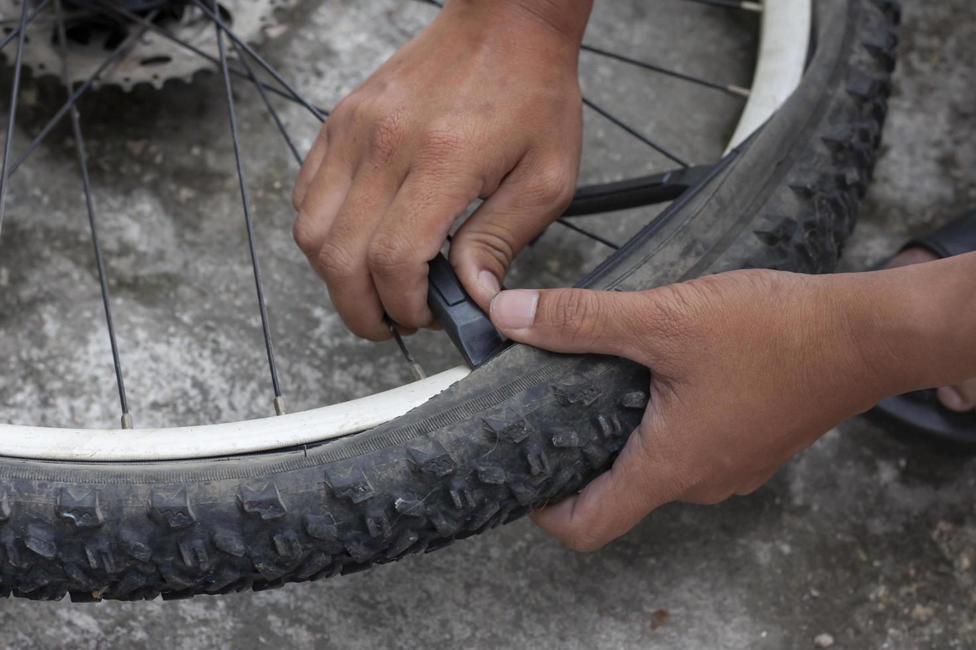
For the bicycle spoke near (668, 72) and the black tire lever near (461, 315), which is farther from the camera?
The bicycle spoke.
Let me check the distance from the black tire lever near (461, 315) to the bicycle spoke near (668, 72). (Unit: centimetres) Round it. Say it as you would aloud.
Twenty centimetres.
